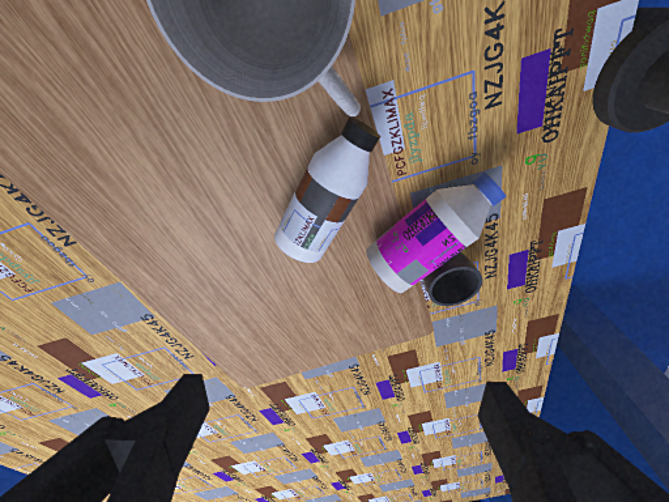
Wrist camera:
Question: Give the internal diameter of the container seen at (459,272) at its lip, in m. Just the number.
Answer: 0.05

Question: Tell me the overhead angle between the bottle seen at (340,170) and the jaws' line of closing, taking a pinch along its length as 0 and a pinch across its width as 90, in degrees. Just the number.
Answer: 61

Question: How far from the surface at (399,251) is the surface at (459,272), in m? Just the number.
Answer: 0.13

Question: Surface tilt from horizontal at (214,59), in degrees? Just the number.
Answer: 86

